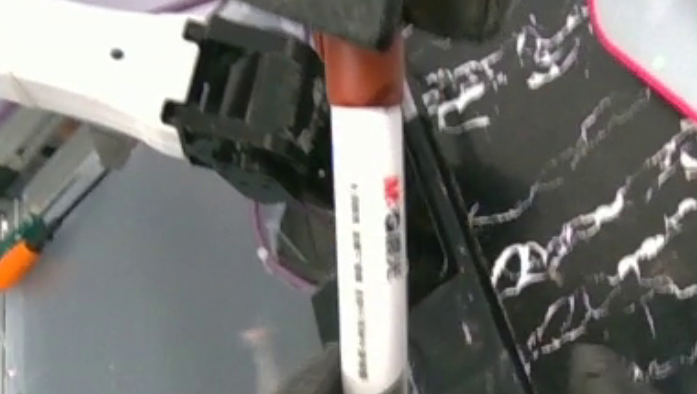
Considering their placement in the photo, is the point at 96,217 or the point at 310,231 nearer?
the point at 310,231

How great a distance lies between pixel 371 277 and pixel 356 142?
0.76 inches

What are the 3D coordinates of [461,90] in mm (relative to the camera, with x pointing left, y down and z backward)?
(-74, -68, -516)

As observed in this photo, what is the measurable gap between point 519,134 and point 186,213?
0.343 meters

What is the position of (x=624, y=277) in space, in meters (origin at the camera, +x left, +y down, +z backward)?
(-0.138, 0.040, -0.382)

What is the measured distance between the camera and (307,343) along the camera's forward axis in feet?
1.765

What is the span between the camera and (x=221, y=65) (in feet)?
1.441

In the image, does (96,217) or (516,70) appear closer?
(516,70)

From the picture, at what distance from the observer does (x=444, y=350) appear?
1.483ft

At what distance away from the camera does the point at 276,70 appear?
0.439 metres

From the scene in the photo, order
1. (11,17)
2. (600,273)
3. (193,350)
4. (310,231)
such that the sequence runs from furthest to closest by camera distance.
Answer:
1. (193,350)
2. (310,231)
3. (11,17)
4. (600,273)

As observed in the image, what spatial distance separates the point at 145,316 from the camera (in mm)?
699

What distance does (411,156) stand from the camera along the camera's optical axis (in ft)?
1.697

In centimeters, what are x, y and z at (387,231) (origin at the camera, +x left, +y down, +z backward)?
(-0.6, 0.5, -11.4)

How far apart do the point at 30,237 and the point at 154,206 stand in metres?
0.204

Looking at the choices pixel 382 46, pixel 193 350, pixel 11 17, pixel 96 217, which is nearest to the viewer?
pixel 382 46

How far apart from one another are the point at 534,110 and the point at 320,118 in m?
0.124

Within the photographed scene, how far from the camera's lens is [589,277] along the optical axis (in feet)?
1.301

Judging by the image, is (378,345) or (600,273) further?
(600,273)

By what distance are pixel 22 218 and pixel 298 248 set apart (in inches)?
19.38

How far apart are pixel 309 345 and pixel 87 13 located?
0.236m

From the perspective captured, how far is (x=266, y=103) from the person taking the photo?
0.433 m

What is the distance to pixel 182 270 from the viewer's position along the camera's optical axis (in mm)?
683
